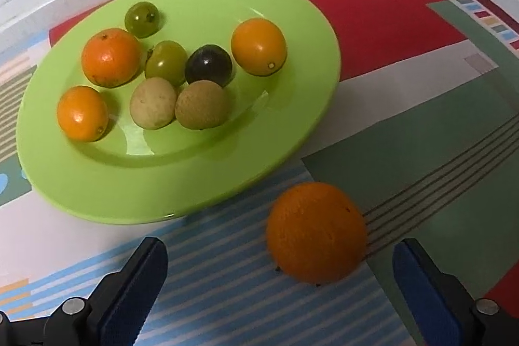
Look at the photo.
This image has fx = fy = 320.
width across the orange near (x=316, y=235) ... 3.6 centimeters
farther object (the orange near (x=316, y=235) | the pale round fruit near (x=155, y=96)) ... the pale round fruit
distance the orange near (x=316, y=235) to the pale round fruit near (x=155, y=96) ... 10.6 centimeters
the green plate near (x=132, y=176) depth estimate ... 14.4 centimeters
